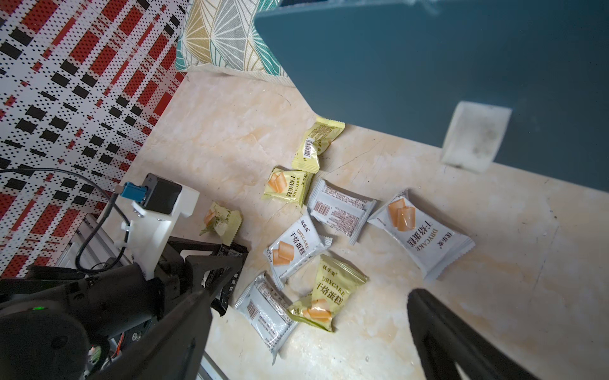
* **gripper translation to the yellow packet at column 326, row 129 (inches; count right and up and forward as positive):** 1, 1, 9
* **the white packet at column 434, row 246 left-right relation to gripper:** right
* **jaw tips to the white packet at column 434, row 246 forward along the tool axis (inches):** 4
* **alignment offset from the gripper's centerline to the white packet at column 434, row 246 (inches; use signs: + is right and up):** 5, -2
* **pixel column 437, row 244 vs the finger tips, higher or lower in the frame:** higher
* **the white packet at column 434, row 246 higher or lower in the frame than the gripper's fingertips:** higher
